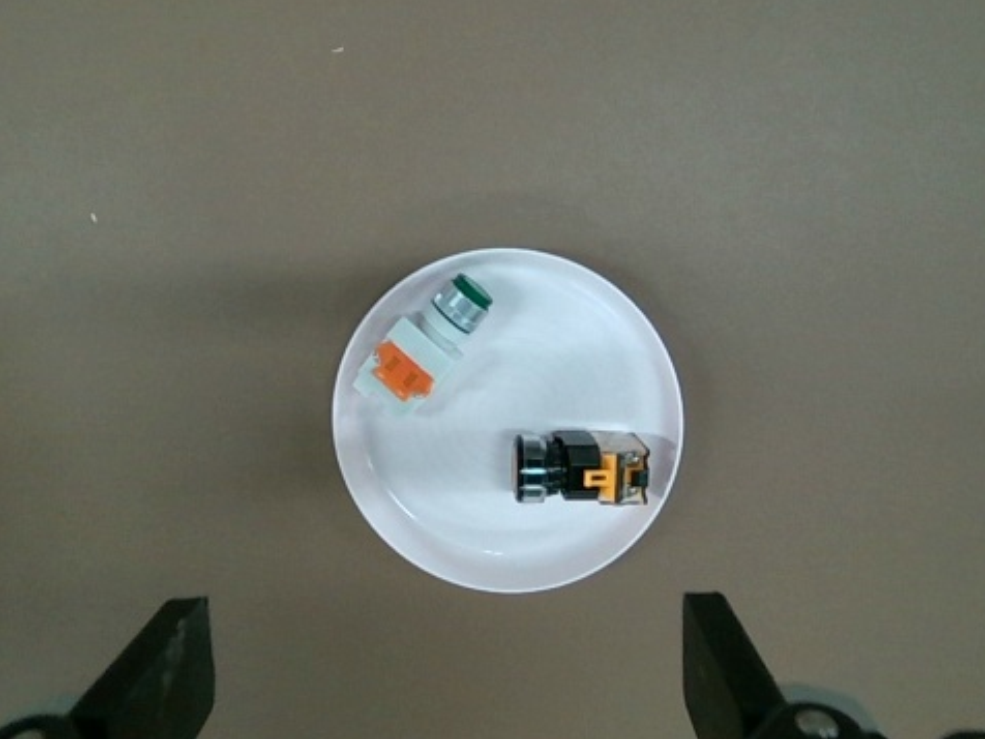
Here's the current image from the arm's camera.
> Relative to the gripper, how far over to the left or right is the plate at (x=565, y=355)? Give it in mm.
right: 49mm
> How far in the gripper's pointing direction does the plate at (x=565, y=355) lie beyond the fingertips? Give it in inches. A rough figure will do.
11in
